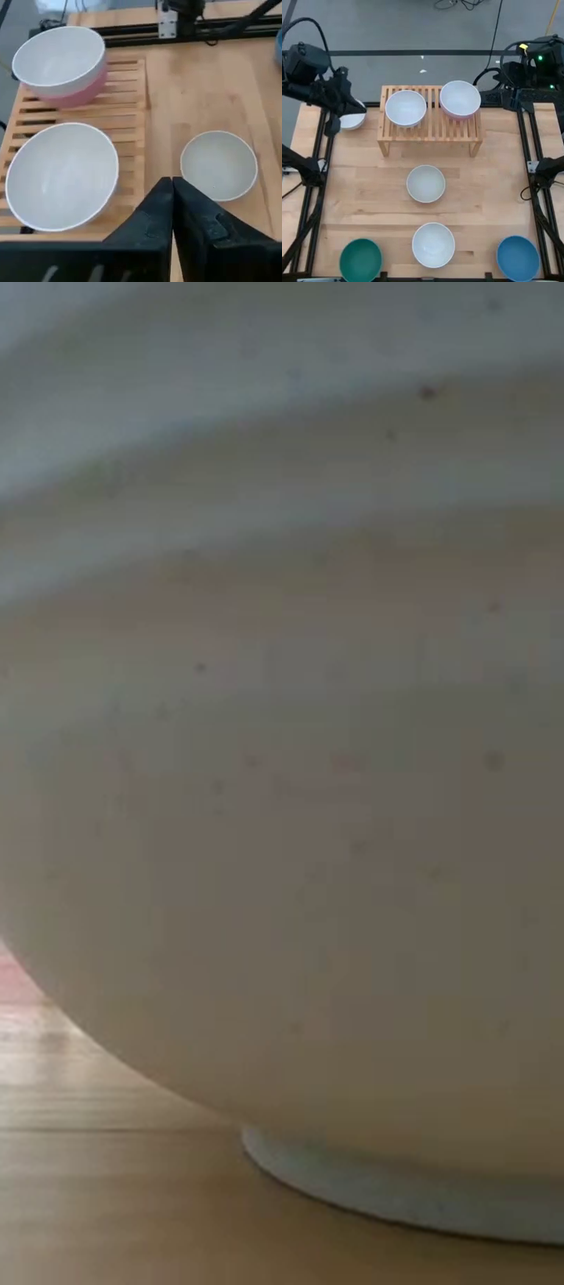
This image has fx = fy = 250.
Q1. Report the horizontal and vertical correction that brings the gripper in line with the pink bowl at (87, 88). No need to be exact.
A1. left: 5 inches, up: 0 inches

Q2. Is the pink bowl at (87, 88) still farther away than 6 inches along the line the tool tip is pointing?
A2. yes

